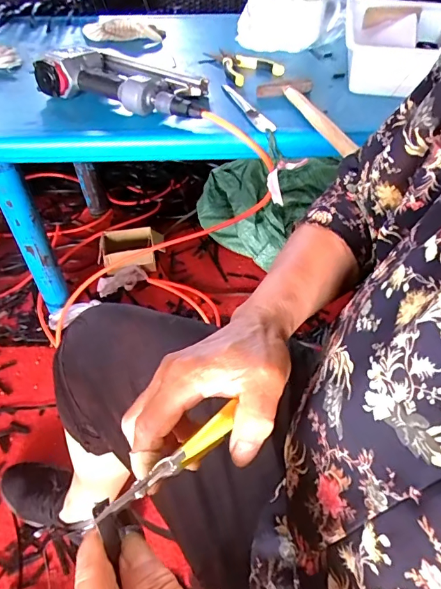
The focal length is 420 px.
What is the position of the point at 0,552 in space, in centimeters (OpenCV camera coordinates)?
(-35.5, 41.4, 69.3)

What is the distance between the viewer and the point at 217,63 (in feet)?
2.55

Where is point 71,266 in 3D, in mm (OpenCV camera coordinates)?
(-407, -77, 1138)

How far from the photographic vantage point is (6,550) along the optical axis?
69.6 cm

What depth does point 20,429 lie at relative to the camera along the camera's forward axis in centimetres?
82.8

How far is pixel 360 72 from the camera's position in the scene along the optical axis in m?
0.68

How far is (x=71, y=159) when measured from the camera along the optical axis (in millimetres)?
618

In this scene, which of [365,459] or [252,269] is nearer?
[365,459]

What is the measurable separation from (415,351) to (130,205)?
1236 mm

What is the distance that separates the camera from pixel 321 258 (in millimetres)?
331

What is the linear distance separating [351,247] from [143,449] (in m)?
0.22

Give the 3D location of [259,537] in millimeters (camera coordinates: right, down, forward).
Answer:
(26, 161, 296)

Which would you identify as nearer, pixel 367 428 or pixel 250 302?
pixel 367 428

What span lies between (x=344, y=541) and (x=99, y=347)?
278 mm

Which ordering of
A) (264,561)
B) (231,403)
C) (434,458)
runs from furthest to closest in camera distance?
(264,561) > (231,403) > (434,458)

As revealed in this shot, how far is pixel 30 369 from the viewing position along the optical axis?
0.91 meters

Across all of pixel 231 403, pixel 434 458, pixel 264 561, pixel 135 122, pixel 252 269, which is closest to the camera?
pixel 434 458

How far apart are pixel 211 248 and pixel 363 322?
3.154 feet

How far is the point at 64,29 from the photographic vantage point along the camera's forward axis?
3.154 feet

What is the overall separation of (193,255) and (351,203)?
0.84 m

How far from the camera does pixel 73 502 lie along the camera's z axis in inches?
24.71

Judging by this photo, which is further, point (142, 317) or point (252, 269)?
point (252, 269)

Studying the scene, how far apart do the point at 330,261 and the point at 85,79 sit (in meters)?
0.55
